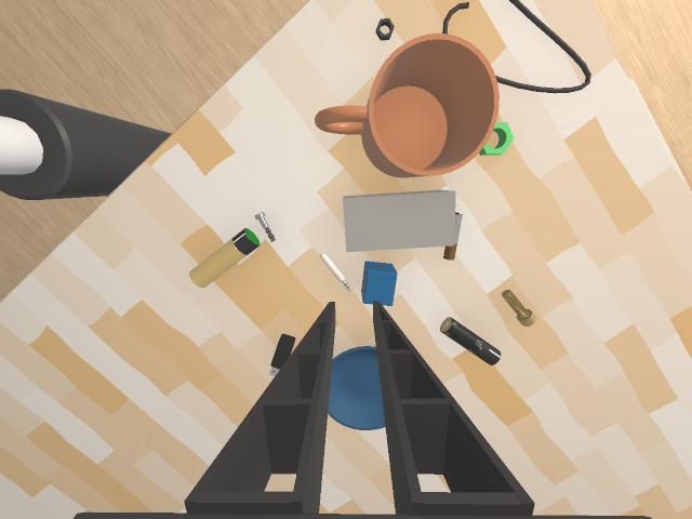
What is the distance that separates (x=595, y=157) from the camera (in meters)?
0.279

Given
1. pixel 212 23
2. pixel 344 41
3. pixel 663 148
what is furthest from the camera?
pixel 212 23

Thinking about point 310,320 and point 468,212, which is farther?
point 310,320

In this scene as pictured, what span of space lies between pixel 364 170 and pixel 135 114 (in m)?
1.261

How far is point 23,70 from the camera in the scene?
1103mm

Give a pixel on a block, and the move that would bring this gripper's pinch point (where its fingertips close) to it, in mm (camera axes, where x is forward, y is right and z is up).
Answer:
[399,221], offset (115, 40, 54)

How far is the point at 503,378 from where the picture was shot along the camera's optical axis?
0.336m

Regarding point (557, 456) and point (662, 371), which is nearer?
point (662, 371)

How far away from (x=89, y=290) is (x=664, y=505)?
71.9 centimetres

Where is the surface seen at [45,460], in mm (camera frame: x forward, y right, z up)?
(364, -359, -240)

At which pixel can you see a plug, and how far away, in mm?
(334, 270), 298 mm

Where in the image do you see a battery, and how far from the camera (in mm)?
(452,250), 290 mm

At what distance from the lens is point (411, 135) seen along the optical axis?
0.271 meters

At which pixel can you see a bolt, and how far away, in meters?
(265, 226), 0.287 meters

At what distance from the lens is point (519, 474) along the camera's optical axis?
0.369 metres

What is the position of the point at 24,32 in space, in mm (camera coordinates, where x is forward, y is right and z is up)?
(1073, -1134, 799)

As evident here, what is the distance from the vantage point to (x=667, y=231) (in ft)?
0.970

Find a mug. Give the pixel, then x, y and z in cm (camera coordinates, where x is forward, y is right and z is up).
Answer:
(424, 108), at (26.5, 6.8, 13.1)

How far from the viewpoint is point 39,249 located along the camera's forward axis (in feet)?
4.153

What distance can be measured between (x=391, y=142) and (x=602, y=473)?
0.462 metres

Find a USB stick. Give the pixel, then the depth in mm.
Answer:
[281,353], 317 mm

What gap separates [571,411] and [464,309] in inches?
7.20

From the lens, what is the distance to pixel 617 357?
0.329 m
